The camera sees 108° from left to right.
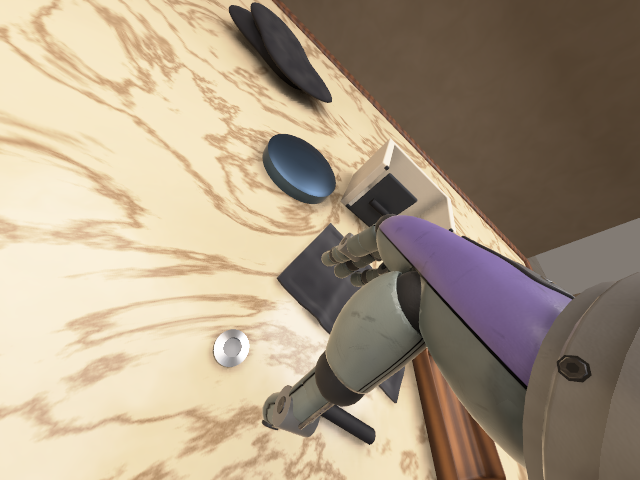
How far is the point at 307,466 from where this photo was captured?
0.25 metres

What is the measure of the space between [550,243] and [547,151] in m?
1.78

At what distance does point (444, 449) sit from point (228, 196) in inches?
18.99

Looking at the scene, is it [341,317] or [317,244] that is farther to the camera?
[317,244]

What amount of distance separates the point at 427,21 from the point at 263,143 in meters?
3.83

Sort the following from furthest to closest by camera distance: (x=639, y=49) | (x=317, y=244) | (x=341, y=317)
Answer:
1. (x=639, y=49)
2. (x=317, y=244)
3. (x=341, y=317)

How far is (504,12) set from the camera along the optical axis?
2705 millimetres

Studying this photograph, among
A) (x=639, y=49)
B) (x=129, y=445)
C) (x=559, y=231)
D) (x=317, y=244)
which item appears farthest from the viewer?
(x=559, y=231)

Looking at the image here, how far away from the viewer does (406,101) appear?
353.5cm

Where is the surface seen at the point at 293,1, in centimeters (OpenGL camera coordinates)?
(-36.3, 326.8, -321.8)

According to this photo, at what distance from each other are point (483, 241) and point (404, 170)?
2.424 feet

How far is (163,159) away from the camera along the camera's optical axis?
324mm

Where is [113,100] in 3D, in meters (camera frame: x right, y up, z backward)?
(-0.284, 0.192, -0.323)

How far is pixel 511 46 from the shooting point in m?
2.85

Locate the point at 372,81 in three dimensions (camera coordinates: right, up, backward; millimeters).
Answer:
(785, 2369, -3510)

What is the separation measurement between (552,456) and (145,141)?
1.411 feet

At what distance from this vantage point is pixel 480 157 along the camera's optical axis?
369.5 cm

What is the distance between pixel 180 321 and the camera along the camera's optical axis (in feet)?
0.80

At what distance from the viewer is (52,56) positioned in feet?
0.99

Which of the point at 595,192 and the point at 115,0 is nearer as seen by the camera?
the point at 115,0

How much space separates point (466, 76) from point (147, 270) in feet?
13.91

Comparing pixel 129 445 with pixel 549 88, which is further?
pixel 549 88

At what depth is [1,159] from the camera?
224mm
